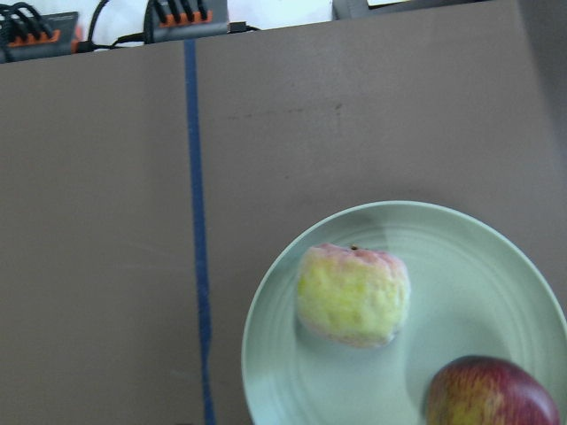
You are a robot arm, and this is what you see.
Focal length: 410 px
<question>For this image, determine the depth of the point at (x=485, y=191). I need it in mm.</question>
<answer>Roughly 342 mm from the viewpoint.</answer>
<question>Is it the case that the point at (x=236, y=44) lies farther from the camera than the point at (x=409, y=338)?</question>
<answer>Yes</answer>
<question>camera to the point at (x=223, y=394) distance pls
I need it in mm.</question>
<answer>The camera is 346 mm from the point at (x=223, y=394).</answer>
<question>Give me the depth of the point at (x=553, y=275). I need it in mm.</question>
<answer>Estimated at 321 mm.</answer>
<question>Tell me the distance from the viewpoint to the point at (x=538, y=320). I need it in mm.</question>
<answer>It's about 308 mm away.</answer>
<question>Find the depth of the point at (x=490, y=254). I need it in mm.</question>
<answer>Looks like 326 mm.</answer>
